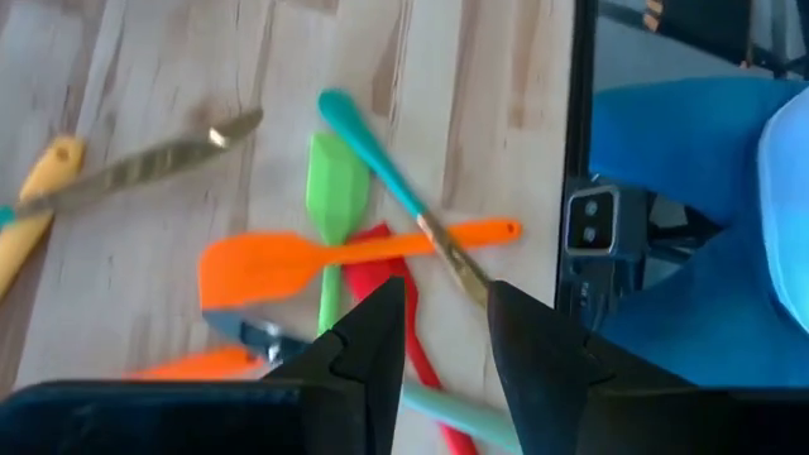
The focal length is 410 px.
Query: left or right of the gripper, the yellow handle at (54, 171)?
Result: left
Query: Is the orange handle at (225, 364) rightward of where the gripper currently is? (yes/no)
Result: no
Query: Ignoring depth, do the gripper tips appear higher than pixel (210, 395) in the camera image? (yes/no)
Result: yes
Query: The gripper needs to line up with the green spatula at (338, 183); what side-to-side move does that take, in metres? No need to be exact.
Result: left: 0.05 m
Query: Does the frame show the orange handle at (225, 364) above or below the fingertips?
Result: below
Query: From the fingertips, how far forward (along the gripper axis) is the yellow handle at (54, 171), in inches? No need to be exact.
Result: 5 in
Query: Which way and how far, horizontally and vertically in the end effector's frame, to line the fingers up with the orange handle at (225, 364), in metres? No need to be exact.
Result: left: 0.11 m and down: 0.09 m
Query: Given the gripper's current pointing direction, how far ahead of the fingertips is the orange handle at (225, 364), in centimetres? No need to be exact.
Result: 9 cm
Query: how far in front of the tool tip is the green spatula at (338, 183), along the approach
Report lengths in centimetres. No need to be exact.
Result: 16 cm
